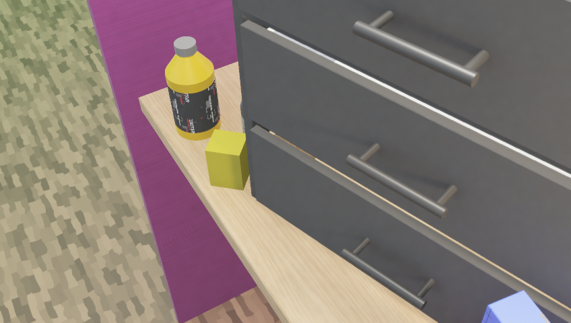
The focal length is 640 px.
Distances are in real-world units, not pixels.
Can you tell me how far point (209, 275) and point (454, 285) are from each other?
3.570ft

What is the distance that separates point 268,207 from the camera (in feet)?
2.731

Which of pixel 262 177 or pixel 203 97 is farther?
pixel 203 97

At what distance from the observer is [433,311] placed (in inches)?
27.68

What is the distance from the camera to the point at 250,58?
2.206 feet

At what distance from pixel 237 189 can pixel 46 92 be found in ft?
5.941

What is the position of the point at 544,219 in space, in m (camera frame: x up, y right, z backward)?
(-0.047, 0.208, -0.518)

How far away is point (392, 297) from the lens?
0.753 m

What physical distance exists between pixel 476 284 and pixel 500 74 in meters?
0.243

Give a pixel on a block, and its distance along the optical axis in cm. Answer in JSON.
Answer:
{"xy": [227, 159], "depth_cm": 84.2}

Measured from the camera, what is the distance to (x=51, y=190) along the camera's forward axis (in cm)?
209.2

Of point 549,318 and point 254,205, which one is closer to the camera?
point 549,318

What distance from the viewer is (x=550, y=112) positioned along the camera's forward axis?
457mm

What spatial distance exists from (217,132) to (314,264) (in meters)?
0.221

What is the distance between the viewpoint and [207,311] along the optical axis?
5.765 ft

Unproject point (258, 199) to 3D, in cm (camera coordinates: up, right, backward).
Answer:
(-5.0, -3.6, -83.9)

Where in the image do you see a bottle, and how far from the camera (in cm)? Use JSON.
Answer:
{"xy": [192, 91], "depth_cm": 88.7}

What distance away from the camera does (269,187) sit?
0.800m

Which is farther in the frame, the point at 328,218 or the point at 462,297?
the point at 328,218
